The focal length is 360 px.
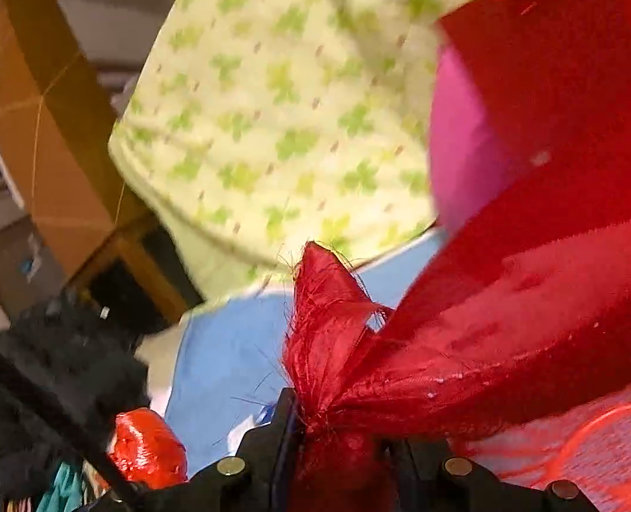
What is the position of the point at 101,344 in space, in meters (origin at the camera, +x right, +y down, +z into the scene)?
(-0.617, 0.230, 0.880)

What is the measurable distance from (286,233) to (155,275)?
1.532 ft

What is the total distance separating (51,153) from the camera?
949 mm

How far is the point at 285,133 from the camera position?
99.4cm

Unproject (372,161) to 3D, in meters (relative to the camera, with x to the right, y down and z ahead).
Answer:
(0.145, -0.249, 0.920)

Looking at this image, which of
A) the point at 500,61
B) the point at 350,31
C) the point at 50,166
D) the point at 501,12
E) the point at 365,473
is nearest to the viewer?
the point at 365,473

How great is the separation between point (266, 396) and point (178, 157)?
0.848m

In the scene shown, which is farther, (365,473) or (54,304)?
(54,304)

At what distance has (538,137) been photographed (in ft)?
0.756

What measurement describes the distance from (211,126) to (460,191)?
33.18 inches

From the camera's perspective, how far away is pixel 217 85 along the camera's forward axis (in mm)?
993

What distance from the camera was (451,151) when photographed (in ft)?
1.497

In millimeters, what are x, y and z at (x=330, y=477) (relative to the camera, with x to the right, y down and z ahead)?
(3, 62, 88)

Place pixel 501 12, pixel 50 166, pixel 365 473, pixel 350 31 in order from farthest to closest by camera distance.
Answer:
pixel 50 166, pixel 350 31, pixel 501 12, pixel 365 473

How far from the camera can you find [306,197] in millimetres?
993

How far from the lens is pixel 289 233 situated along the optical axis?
37.40 inches

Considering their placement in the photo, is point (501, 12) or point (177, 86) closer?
point (501, 12)

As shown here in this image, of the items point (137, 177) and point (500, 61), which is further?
point (137, 177)

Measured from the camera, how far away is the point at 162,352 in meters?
0.918

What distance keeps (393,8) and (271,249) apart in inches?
26.18

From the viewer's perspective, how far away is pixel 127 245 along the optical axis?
1.026m

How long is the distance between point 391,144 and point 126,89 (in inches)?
153.60

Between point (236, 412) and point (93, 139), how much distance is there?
3.548 feet
